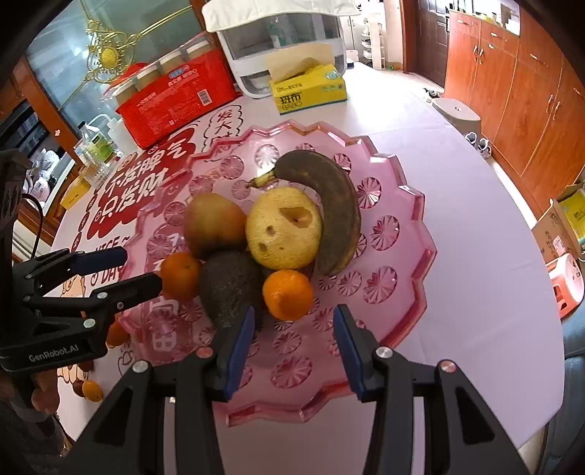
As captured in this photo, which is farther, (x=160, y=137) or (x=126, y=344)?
(x=160, y=137)

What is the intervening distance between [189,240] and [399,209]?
0.176m

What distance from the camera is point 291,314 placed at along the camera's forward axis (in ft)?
0.519

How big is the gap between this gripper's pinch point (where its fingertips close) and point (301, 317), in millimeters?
51

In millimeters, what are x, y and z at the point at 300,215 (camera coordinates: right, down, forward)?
(6, -29, 178)

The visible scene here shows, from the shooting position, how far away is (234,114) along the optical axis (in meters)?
0.408

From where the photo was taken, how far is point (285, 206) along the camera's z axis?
17.5cm

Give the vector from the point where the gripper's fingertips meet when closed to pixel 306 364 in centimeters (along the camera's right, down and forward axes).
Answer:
(0.8, 3.7, 0.3)

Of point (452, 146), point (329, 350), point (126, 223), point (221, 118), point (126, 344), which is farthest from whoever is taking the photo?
point (221, 118)

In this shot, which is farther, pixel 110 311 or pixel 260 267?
pixel 260 267

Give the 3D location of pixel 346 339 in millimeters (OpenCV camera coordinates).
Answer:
(23, 38, 90)

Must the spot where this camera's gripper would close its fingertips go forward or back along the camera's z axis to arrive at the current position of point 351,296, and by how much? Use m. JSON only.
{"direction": "forward", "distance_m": 0.032}

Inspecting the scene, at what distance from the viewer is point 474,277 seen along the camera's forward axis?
16.8 cm

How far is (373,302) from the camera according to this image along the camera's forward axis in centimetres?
14.1

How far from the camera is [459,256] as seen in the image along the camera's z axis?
182mm

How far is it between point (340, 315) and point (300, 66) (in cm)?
42.3

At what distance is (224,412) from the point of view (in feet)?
0.337

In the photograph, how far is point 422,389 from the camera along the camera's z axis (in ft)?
0.202

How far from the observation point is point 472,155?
23.5 cm

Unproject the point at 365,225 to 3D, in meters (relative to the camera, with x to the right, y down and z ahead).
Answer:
(0.061, -0.022, 0.181)

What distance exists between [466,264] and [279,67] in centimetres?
42.2

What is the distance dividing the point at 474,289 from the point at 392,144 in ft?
0.720

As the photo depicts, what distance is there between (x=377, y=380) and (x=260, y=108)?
484 millimetres

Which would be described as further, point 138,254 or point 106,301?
point 138,254

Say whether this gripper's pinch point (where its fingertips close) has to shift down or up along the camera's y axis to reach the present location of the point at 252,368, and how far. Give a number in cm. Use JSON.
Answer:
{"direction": "down", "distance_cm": 4.7}

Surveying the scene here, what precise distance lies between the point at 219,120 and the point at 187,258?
382 millimetres

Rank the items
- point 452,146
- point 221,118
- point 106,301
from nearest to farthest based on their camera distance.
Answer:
point 106,301 → point 452,146 → point 221,118
